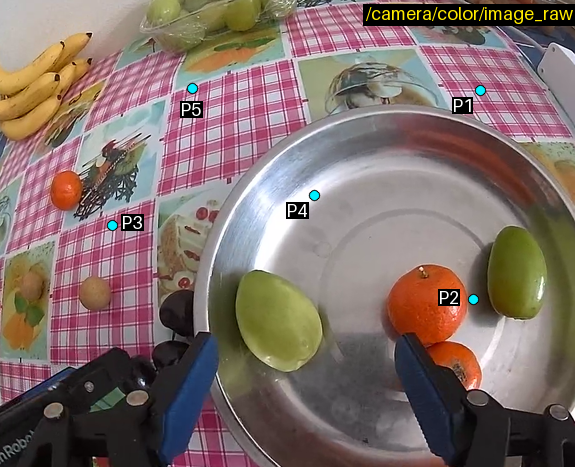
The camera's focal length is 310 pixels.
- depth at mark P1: 21.2 cm.
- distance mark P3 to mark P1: 33.7 cm.
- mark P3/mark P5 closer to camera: Mark P3.
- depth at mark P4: 19.3 cm.
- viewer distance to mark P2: 15.3 cm.
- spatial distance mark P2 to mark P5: 29.8 cm.
